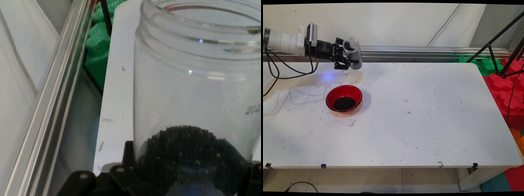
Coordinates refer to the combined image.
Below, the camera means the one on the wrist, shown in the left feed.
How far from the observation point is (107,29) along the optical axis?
2.664 feet

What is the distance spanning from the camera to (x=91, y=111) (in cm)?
94.6

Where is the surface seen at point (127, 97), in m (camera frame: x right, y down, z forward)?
(-0.004, 0.000, 0.522)

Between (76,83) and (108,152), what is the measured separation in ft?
1.115

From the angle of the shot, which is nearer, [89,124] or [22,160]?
[22,160]

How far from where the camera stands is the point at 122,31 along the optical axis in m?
0.697

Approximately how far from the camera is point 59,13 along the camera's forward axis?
0.926m

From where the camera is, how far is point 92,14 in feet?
3.193

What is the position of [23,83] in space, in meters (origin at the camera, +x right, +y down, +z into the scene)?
(-0.235, -0.033, 0.674)

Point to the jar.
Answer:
[206, 97]

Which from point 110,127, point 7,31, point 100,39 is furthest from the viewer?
point 100,39

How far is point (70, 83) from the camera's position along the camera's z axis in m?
0.721

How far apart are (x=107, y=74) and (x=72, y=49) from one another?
228mm

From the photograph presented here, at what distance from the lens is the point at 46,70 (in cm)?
74.7

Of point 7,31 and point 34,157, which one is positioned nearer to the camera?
point 34,157

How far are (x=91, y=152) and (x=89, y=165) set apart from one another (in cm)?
4.0

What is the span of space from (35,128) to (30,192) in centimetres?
13.7

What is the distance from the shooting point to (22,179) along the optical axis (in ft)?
1.637
